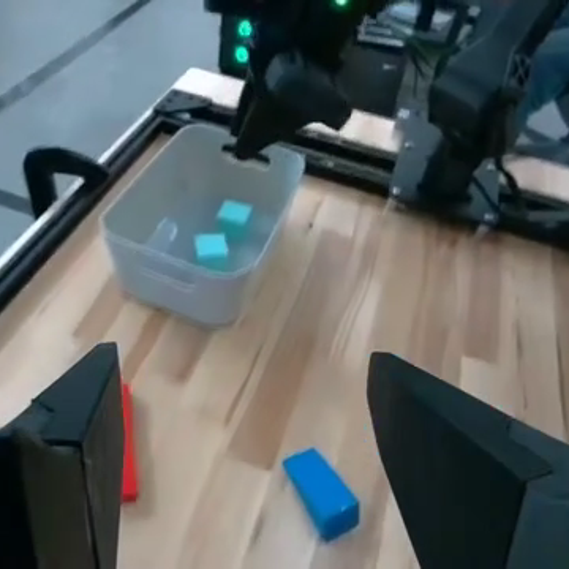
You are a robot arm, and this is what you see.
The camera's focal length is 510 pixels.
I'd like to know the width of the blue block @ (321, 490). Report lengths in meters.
0.034 meters.
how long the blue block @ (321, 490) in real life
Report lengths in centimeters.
6.4 centimeters.
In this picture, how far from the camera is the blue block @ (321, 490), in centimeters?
36.6 centimeters.
